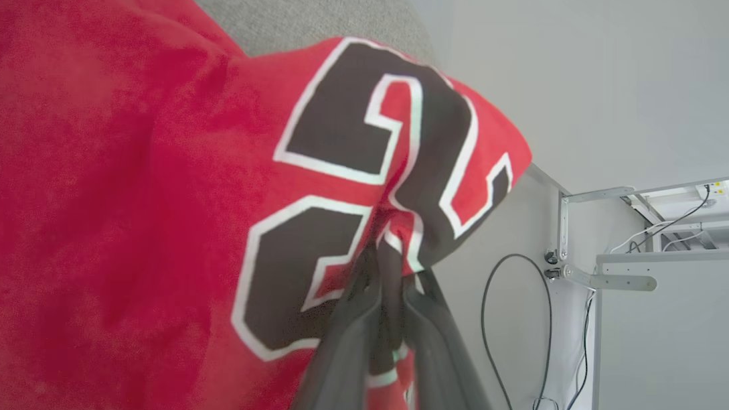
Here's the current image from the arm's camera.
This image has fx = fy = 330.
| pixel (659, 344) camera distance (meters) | 0.712 |
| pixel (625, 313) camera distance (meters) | 0.786 |
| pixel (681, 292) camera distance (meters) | 0.719 |
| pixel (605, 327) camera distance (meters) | 0.807 |
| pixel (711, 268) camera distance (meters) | 0.688 |
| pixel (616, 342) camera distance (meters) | 0.778 |
